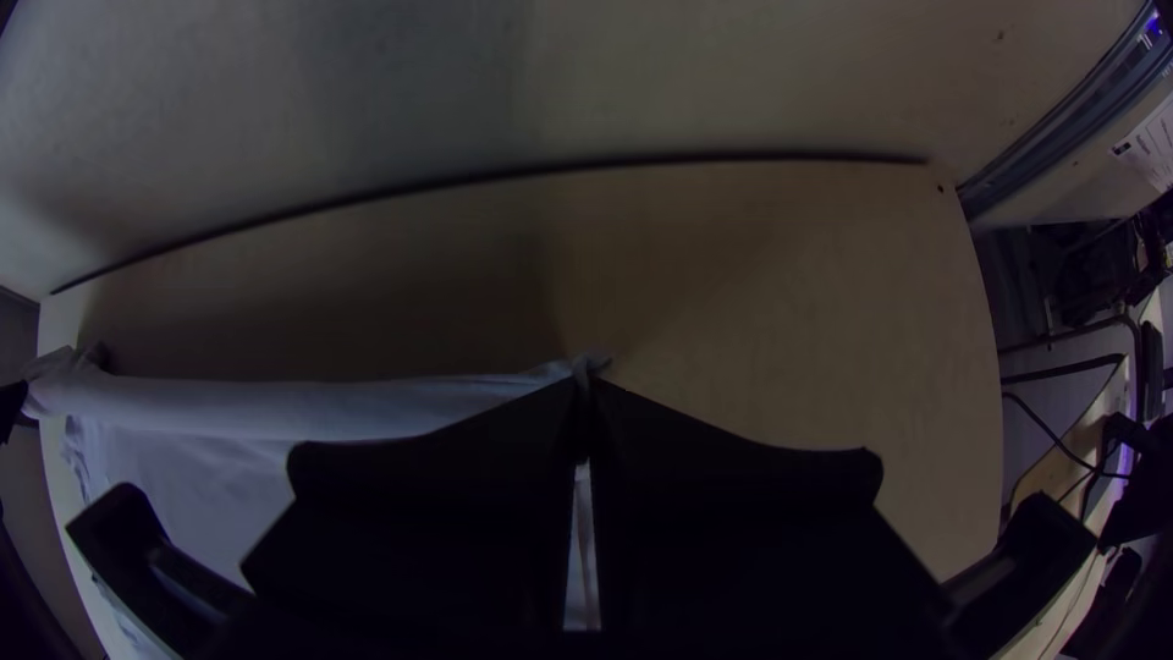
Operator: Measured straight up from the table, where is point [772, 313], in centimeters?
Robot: Approx. 0.0 centimetres.
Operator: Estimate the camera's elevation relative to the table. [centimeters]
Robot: Approx. 19.5 centimetres.
